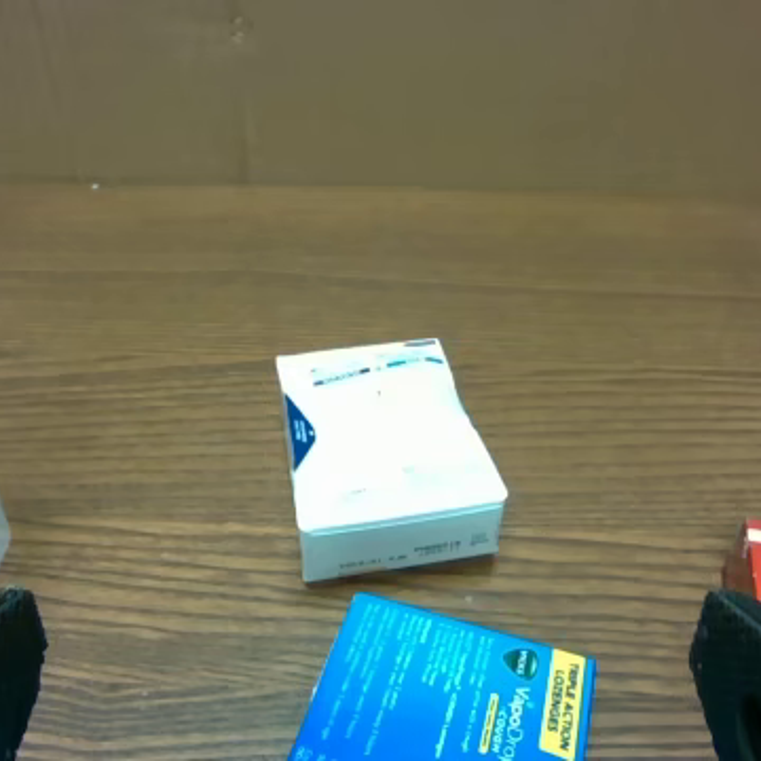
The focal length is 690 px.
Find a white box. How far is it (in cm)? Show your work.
Pixel: (398, 487)
Edge pixels: (290, 469), (483, 445)
Apparent span = sqrt((483 - 290)**2 + (469 - 445)**2) = 194 px
Physical span ~ 7.7 cm
Distance = focal length * physical span / apparent span = 690 * 7.7 / 194 = 27.4 cm
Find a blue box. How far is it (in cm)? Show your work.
Pixel: (440, 690)
Edge pixels: (320, 677), (592, 677)
Apparent span = 592 - 320 = 272 px
Physical span ~ 8.5 cm
Distance = focal length * physical span / apparent span = 690 * 8.5 / 272 = 21.6 cm
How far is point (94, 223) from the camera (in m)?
0.524
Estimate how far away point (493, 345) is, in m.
0.405
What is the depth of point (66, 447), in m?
0.329
